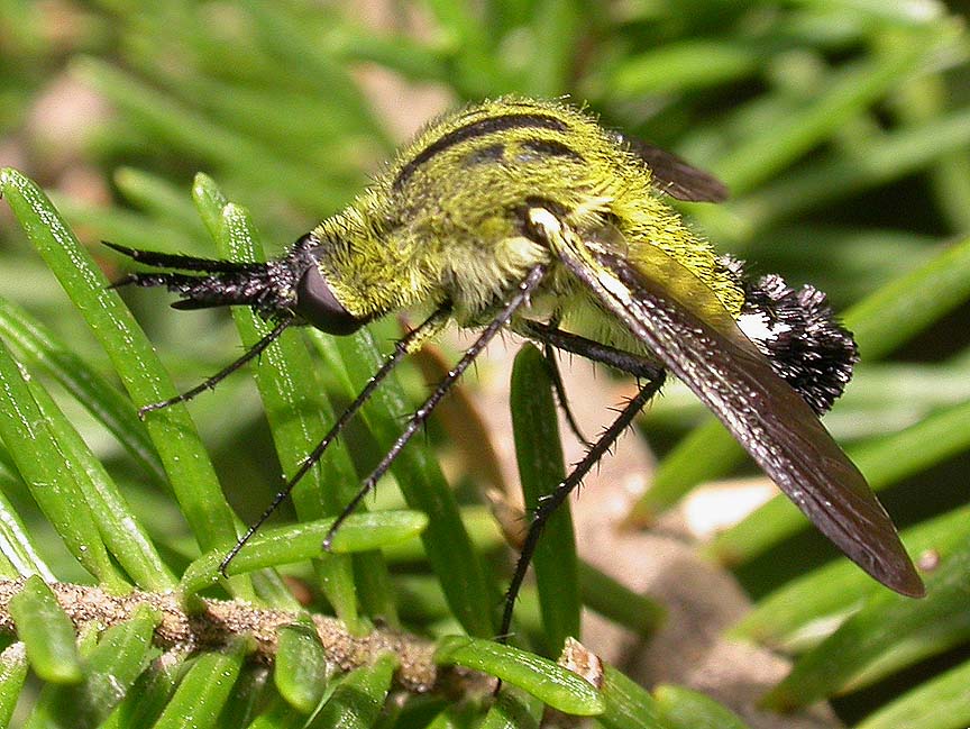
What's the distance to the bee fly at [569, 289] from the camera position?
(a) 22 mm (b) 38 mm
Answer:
(b) 38 mm
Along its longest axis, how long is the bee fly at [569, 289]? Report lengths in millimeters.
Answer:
15 mm
